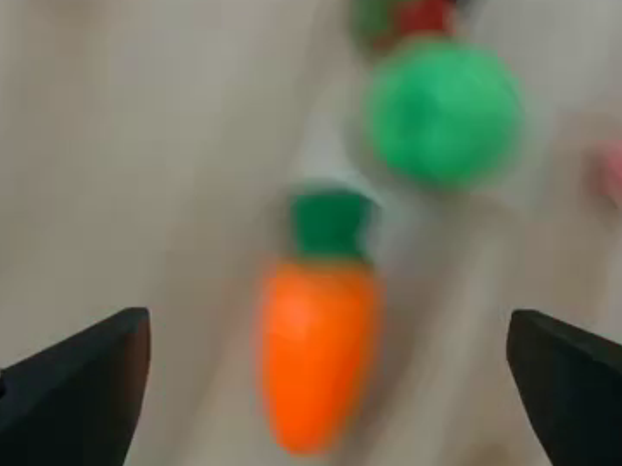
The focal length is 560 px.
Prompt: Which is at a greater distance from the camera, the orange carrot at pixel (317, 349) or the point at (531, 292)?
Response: The point at (531, 292)

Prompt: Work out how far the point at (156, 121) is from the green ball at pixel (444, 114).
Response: About 105 millimeters

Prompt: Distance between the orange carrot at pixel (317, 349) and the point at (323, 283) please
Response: About 22 millimeters

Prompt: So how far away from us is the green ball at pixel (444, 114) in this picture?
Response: About 186 millimeters

